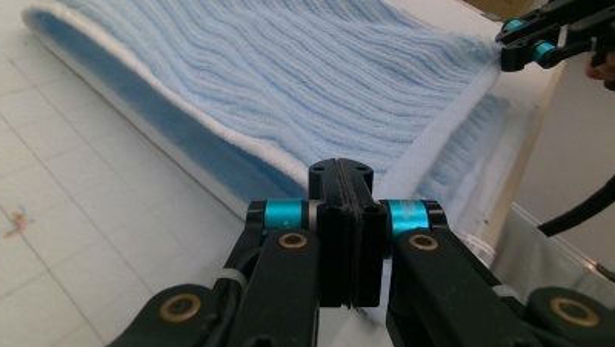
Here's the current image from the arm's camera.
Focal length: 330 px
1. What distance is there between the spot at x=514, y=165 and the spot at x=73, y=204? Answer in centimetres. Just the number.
27.5
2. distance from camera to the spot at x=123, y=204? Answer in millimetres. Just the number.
139
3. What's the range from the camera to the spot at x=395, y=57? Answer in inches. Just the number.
10.8
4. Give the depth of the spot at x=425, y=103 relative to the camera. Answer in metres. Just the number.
0.245
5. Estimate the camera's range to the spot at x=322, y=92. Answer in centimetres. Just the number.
22.6
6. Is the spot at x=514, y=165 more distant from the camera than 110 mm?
yes
